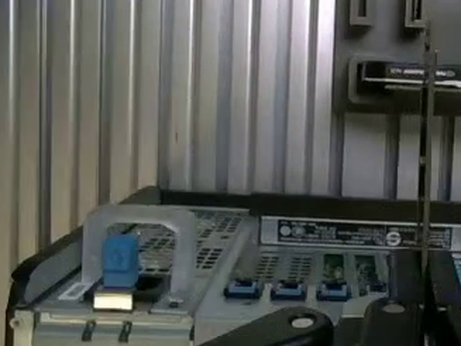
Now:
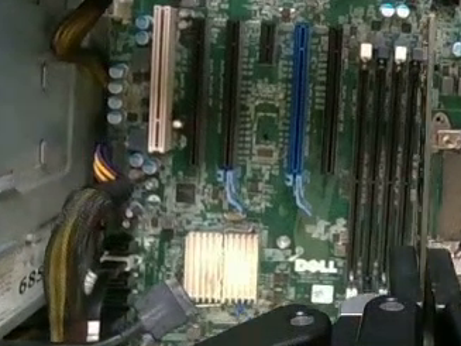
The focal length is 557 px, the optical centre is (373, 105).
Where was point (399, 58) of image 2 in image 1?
out of view
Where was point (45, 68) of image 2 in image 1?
out of view
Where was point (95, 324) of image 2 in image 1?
out of view
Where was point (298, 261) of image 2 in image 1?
out of view
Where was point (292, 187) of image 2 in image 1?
out of view
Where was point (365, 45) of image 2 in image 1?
out of view
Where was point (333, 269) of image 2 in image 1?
out of view
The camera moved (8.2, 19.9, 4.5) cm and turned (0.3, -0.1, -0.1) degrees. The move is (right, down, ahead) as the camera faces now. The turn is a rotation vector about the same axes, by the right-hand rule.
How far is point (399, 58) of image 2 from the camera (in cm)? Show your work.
Match in image 1: out of view, so can't triangulate
Estimated depth ≈ 33.8 cm
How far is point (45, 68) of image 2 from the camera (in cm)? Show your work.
Match in image 1: out of view, so can't triangulate
Estimated depth ≈ 28.0 cm
